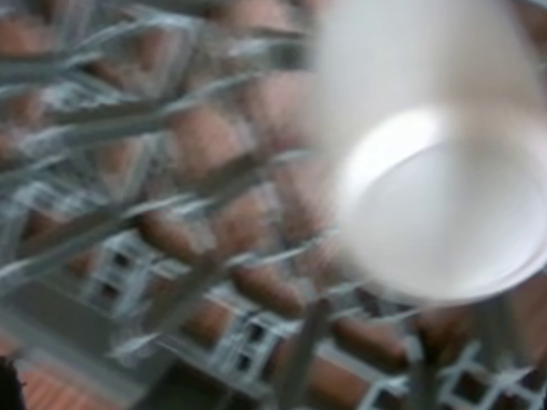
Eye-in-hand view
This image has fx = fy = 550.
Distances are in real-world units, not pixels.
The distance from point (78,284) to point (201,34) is 142 mm.
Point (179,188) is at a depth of 266 mm.
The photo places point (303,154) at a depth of 248 mm.
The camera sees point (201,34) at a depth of 246 mm.
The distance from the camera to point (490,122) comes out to 122 mm.
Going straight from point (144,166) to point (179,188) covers 20 mm.
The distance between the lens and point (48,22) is 259 mm.
